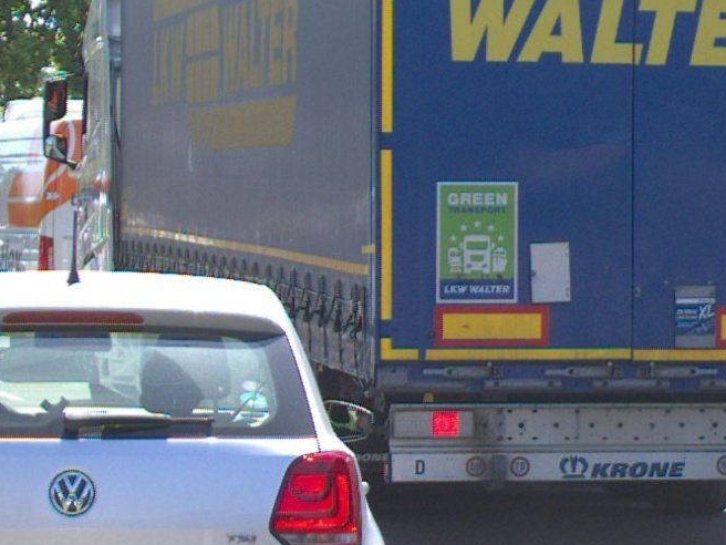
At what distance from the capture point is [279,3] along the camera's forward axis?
2340cm

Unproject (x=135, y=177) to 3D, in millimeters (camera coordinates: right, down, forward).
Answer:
(-1953, -807, 32537)

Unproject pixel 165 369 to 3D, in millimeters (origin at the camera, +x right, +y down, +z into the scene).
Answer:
(-508, 247, 9760)

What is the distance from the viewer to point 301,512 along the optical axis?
30.8 ft

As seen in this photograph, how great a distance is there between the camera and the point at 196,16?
92.9 feet

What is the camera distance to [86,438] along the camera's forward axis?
946 centimetres

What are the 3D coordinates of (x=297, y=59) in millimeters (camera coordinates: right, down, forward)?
(-389, -1251, 22364)

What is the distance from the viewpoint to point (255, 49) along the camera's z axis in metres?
24.4

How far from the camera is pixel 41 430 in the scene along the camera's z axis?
11.0 meters

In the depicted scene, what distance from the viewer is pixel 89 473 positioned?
9413mm

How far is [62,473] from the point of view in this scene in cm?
941

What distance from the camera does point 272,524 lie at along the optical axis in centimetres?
952
